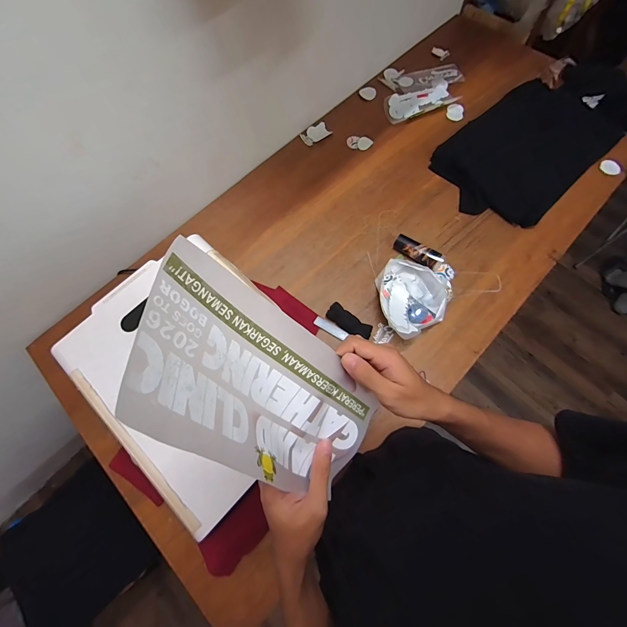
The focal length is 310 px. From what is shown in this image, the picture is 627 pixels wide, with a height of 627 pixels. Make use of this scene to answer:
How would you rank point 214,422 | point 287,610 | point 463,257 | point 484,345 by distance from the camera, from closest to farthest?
point 214,422 < point 287,610 < point 484,345 < point 463,257

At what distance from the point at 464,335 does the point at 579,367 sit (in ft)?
4.021

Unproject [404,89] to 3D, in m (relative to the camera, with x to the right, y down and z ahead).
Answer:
(0.340, -0.840, 1.145)

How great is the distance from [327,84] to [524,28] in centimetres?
84.7

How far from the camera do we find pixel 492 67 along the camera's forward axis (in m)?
1.150

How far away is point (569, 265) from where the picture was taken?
1722 millimetres

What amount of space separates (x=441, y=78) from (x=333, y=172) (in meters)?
0.594

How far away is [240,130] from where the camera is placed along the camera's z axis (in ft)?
3.229

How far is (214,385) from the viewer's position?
0.221m

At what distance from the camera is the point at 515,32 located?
3.930 feet

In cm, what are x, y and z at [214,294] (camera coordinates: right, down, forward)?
(-7.8, -1.5, 24.0)

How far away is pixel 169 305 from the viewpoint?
0.200 metres

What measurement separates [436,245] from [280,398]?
31.06 inches

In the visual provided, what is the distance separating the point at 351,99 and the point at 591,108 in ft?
2.584

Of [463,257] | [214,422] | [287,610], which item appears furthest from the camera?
[463,257]

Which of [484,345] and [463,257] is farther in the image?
[463,257]

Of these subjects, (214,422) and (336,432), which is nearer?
(214,422)

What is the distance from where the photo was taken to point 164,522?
692 mm

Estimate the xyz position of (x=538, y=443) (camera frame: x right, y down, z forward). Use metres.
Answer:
(0.270, 0.156, 0.366)

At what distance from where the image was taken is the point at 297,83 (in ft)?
3.169

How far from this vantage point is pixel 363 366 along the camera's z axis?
12.04 inches

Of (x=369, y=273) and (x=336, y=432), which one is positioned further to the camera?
(x=369, y=273)

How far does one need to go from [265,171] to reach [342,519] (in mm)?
1017
